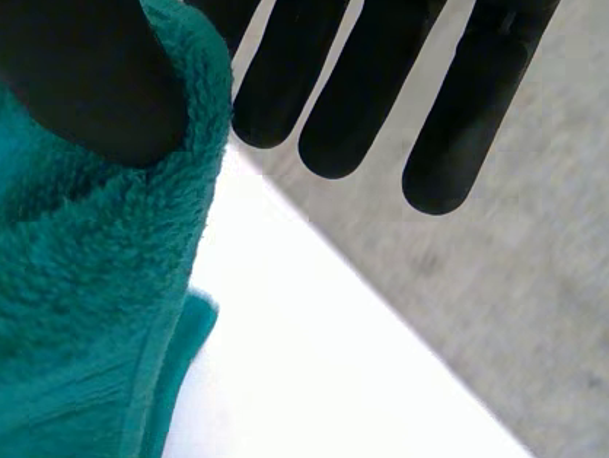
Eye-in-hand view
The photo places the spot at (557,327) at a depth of 63 centimeters.
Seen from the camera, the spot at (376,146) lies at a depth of 67 centimeters.
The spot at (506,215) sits 63 centimeters from the camera.
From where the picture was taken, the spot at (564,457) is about 65 centimeters away.
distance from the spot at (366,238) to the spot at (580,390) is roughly 27 centimeters
